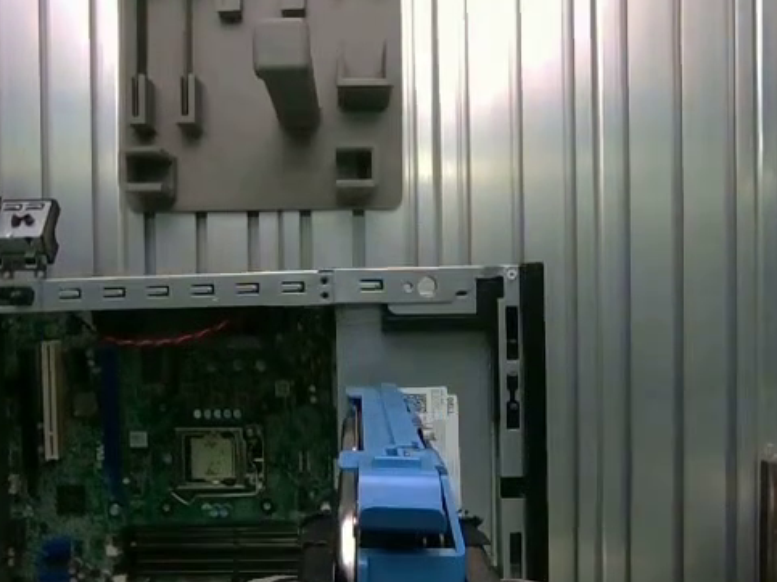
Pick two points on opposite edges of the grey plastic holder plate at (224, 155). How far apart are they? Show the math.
True size ≈ 20.6 cm
Opposite edges: (123, 66), (401, 62)
Size in the image = √((401 - 123)² + (66 - 62)²) = 278 px
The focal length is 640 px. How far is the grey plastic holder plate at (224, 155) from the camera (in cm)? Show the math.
Distance from the camera = focal length · true size / size in the image = 640 · 20.6 / 278 = 47.4 cm
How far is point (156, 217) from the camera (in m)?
0.484
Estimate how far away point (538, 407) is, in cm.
30.7
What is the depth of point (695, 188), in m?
0.471
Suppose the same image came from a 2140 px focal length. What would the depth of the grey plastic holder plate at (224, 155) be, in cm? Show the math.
Distance from the camera = focal length · true size / size in the image = 2140 · 20.6 / 278 = 158.6 cm
